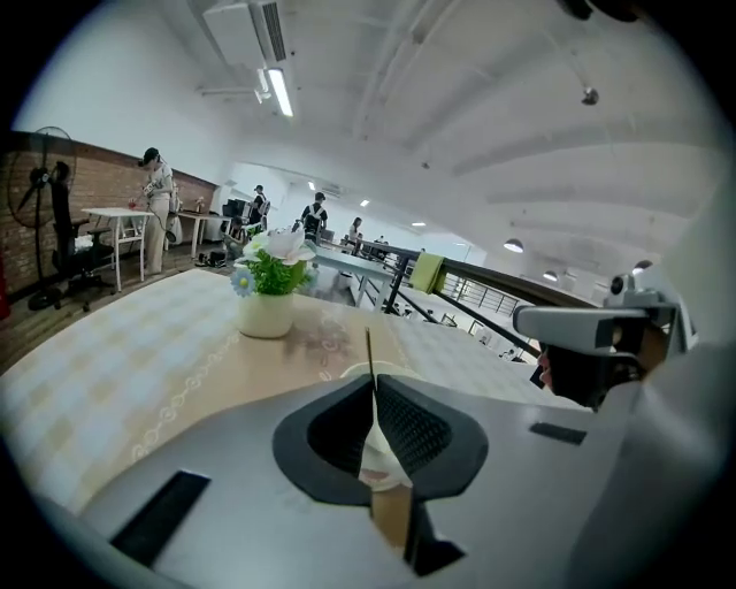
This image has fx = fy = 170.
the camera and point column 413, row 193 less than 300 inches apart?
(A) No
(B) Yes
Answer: (B) Yes
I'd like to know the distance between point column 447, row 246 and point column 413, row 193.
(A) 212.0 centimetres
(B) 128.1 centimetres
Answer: (A) 212.0 centimetres
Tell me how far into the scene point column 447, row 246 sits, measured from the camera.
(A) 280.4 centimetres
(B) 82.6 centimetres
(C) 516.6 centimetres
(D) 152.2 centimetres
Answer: (C) 516.6 centimetres
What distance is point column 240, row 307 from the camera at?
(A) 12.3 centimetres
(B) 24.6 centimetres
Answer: (B) 24.6 centimetres
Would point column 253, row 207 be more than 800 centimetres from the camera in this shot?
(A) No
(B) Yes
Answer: (A) No
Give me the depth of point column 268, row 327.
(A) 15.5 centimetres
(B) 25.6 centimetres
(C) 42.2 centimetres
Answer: (B) 25.6 centimetres
